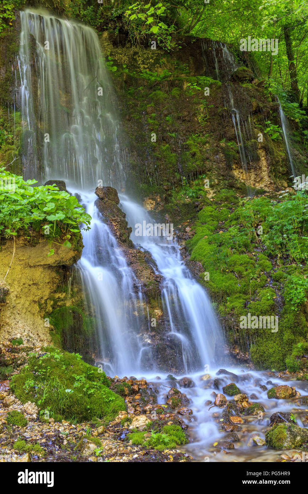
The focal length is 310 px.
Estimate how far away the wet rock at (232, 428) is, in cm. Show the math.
Endpoints: (221, 426), (240, 429)
Physical size ≈ 25.2 cm
Apparent size = √((240 - 221)² + (429 - 426)²) = 19 px
Distance from the camera = focal length × physical size / apparent size = 310 × 25.2 / 19 = 411.2 cm
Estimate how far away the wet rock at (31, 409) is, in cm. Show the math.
Endpoints: (29, 401), (29, 420)
Physical size ≈ 21.9 cm
Apparent size = 420 - 401 = 19 px
Distance from the camera = focal length × physical size / apparent size = 310 × 21.9 / 19 = 357.3 cm
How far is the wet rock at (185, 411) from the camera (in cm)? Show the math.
Endpoints: (176, 411), (192, 410)
Physical size ≈ 21.4 cm
Apparent size = √((192 - 176)² + (411 - 410)²) = 16 px
Distance from the camera = focal length × physical size / apparent size = 310 × 21.4 / 16 = 414.6 cm
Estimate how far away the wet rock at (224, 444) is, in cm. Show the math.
Endpoints: (216, 445), (234, 445)
Physical size ≈ 20.6 cm
Apparent size = 234 - 216 = 18 px
Distance from the camera = focal length × physical size / apparent size = 310 × 20.6 / 18 = 354.8 cm
